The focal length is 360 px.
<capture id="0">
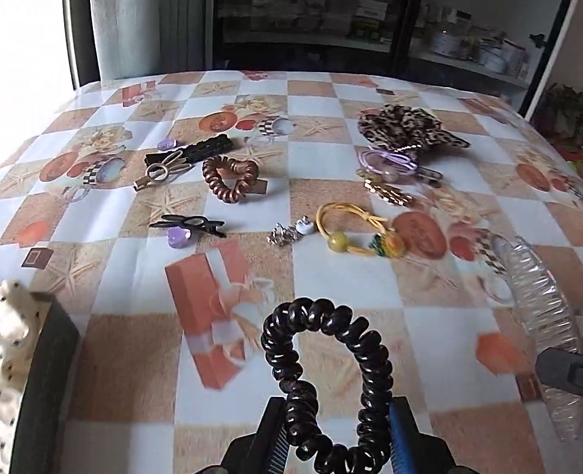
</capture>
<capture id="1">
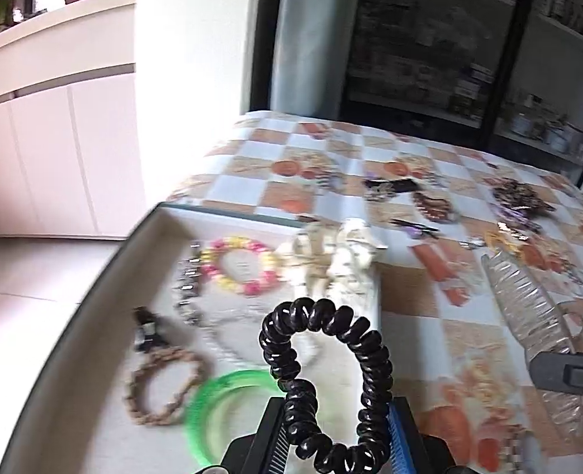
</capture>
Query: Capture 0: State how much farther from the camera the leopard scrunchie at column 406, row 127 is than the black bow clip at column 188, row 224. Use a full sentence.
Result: Behind the black bow clip at column 188, row 224, at a greater camera distance, sits the leopard scrunchie at column 406, row 127, by 8.4 cm.
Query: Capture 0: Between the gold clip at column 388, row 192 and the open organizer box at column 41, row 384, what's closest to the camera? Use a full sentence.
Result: In the depth comparison of the gold clip at column 388, row 192 and the open organizer box at column 41, row 384, the closer one is the open organizer box.
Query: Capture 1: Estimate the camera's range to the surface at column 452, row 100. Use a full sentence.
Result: The range from the camera to the surface at column 452, row 100 is 105.2 cm.
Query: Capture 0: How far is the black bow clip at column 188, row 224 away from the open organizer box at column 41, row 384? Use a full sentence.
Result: The 3D distance between the black bow clip at column 188, row 224 and the open organizer box at column 41, row 384 comes to 14.4 cm.
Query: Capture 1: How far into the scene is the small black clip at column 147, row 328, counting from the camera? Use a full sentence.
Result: The z-distance from the camera to the small black clip at column 147, row 328 is 23.7 cm.
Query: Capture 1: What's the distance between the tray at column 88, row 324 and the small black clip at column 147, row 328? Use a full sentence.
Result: The direct distance between the tray at column 88, row 324 and the small black clip at column 147, row 328 works out to 5.1 cm.
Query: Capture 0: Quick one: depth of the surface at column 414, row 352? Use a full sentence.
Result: The range from the camera to the surface at column 414, row 352 is 18.5 cm.
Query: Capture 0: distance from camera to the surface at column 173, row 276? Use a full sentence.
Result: By my estimate, the surface at column 173, row 276 is 22.1 cm from the camera.
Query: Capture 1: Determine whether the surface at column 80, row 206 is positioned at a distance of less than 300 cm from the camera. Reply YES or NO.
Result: YES
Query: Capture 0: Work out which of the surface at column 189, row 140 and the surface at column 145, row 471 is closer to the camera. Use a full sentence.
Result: Between the surface at column 145, row 471 and the surface at column 189, row 140, the nearer to the camera turns out to be the surface at column 145, row 471.
